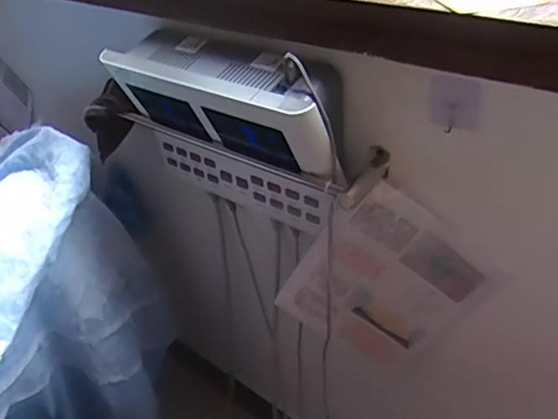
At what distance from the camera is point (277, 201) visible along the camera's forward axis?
73.6 cm

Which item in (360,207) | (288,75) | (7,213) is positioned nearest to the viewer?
(288,75)

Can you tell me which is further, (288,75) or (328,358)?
(328,358)

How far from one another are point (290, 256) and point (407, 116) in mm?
312

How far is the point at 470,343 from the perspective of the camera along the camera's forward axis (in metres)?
0.719

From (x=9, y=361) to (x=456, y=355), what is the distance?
0.666 metres

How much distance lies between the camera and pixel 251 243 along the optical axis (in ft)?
2.850

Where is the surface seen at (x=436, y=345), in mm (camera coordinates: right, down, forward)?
(221, 191, 740)

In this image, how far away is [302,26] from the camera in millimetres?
594

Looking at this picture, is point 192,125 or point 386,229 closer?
point 386,229

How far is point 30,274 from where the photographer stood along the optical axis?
0.700 metres

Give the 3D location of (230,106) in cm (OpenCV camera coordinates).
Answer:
(-5.6, -11.9, 61.2)

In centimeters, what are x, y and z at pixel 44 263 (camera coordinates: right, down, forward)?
(-31.7, 7.3, 71.5)

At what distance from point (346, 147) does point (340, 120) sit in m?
0.036

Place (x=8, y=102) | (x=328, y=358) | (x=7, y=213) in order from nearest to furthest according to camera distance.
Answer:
(x=7, y=213) < (x=328, y=358) < (x=8, y=102)

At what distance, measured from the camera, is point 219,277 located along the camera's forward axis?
3.206 ft

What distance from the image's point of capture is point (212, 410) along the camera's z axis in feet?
4.473

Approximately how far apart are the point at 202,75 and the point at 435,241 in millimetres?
351

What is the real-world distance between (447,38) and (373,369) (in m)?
0.515

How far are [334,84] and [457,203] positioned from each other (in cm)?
19.7

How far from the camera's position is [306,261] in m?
0.758

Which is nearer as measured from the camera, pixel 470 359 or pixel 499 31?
pixel 499 31

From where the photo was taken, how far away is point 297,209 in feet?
2.356
